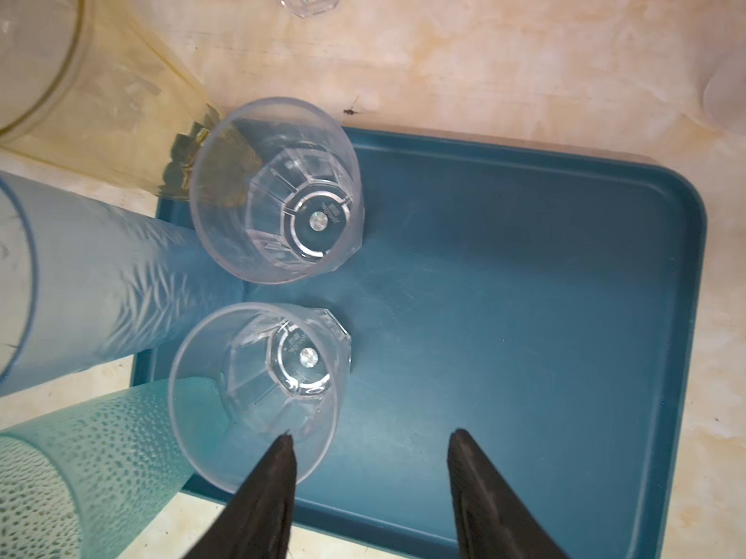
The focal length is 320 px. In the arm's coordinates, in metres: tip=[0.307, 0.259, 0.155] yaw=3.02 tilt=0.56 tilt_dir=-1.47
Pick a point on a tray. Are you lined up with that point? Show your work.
Tray: pixel (514, 295)
Where the gripper would land: (401, 363)
Gap right in the picture ≈ 0.080 m
Gap up in the picture ≈ 0.047 m
Picture right, in the arm's axes = (cos(yaw), sin(yaw)) = (cos(3.02), sin(3.02)) = (-0.993, 0.121)
Picture up, in the arm's axes = (-sin(yaw), cos(yaw)) = (-0.121, -0.993)
Move = gap right * picture right + gap up * picture up = 0.080 * (-0.993, 0.121) + 0.047 * (-0.121, -0.993) = (-0.085, -0.037) m
Goal = tip + move = (0.307, 0.259) + (-0.085, -0.037) = (0.222, 0.222) m
Distance to move = sqrt((-0.085)^2 + (-0.037)^2) = 0.093 m
Lined up (within 0.02 m)? 0.093 >= 0.02, so no
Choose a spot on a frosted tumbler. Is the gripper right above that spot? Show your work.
Frosted tumbler: pixel (68, 281)
Where the gripper would land: (401, 363)
Gap right in the picture ≈ -0.116 m
Gap up in the picture ≈ 0.048 m
Picture right, in the arm's axes = (cos(yaw), sin(yaw)) = (cos(3.02), sin(3.02)) = (-0.993, 0.121)
Picture up, in the arm's axes = (-sin(yaw), cos(yaw)) = (-0.121, -0.993)
Move = gap right * picture right + gap up * picture up = -0.116 * (-0.993, 0.121) + 0.048 * (-0.121, -0.993) = (0.109, -0.062) m
Goal = tip + move = (0.307, 0.259) + (0.109, -0.062) = (0.416, 0.197) m
Distance to move = sqrt(0.109^2 + (-0.062)^2) = 0.125 m
Lined up (within 0.02 m)? 0.125 >= 0.02, so no
